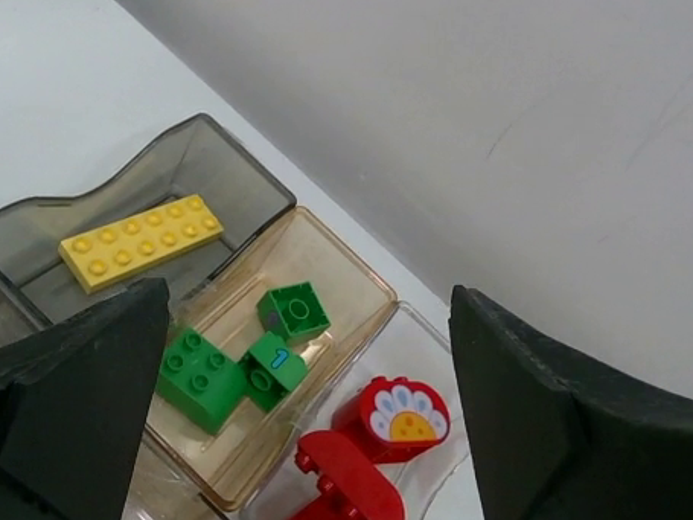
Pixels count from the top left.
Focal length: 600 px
Input: Suppose a haze effect is added that grows stronger toward the top of the picture; which of the yellow brick near (x=124, y=249) or the green brick near (x=276, y=371) looks hazier?
(a) the yellow brick
(b) the green brick
Output: a
Input: If the yellow brick near (x=124, y=249) were turned to face the green brick near (x=276, y=371), would it be facing to the right or left in the photo?
(a) right
(b) left
Output: a
Input: Excluding the object nearer the left edge of the view, which one remains, the yellow brick near (x=124, y=249) or the green brick near (x=276, y=371)?
(a) the yellow brick
(b) the green brick
Output: b
Input: Which side edge, left or right, could the lego brick near (x=201, y=383) reach only after the longer sideways trip?
(a) right
(b) left
Output: a
